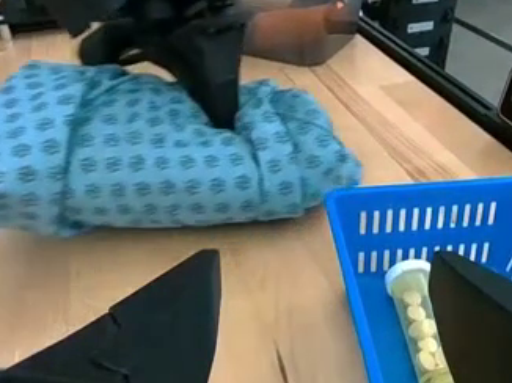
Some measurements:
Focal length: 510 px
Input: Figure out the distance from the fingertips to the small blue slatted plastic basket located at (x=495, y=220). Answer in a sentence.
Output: The fingertips are 21.8 centimeters from the small blue slatted plastic basket.
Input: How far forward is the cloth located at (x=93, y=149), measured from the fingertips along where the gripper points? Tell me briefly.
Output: 18.1 centimeters.
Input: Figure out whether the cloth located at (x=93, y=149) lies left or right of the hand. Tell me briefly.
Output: Looks like left.
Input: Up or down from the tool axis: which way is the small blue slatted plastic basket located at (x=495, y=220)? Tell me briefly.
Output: Move down.
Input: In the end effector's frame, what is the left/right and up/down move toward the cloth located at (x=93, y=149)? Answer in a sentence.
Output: Move the gripper 11.4 centimeters to the left and 2.6 centimeters down.
